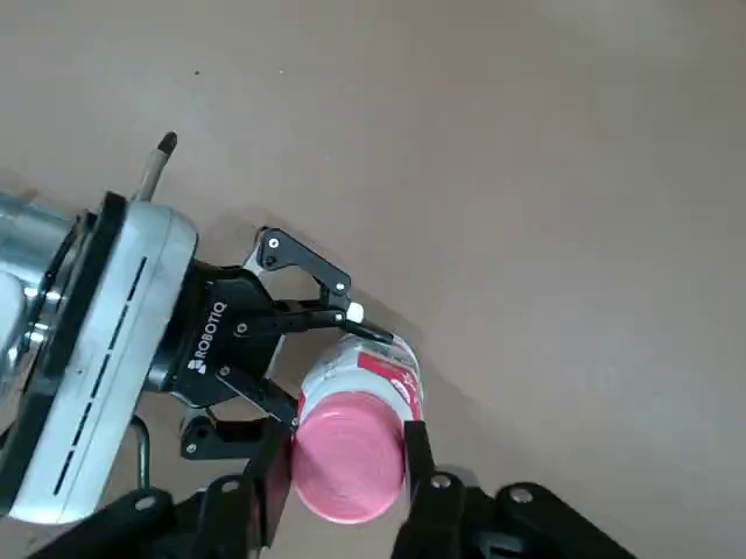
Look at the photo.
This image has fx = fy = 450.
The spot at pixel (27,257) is 0.190 m above the floor.
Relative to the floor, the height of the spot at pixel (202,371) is 0.119 m.
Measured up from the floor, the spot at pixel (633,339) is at 0.000 m.
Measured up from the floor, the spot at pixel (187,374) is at 0.123 m.
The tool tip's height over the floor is 0.190 m.
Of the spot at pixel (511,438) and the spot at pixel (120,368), the spot at pixel (120,368) is higher.
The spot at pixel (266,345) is 0.103 m above the floor.
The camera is 0.347 m above the floor.
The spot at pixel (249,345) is 0.108 m above the floor.
